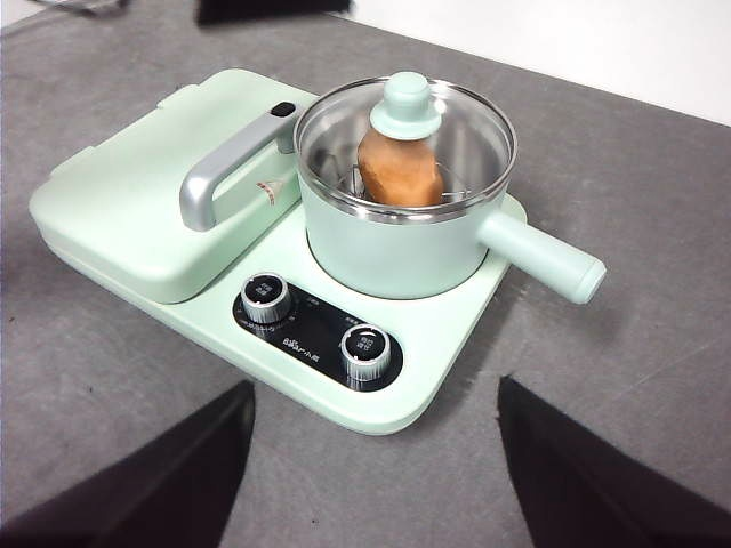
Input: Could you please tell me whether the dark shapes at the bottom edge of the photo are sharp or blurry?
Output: Blurry
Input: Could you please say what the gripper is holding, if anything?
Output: Nothing
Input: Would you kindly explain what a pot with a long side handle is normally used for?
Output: It is normally used for cooking or heating food.
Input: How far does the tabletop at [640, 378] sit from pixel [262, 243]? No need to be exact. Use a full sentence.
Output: The tabletop at [640, 378] lies at a distance from pixel [262, 243] of about 318 millimetres.
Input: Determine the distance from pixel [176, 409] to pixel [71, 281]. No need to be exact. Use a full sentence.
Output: Going straight from pixel [176, 409] to pixel [71, 281] covers 175 millimetres.
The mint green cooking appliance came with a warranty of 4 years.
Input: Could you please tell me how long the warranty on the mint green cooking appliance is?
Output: 4 years
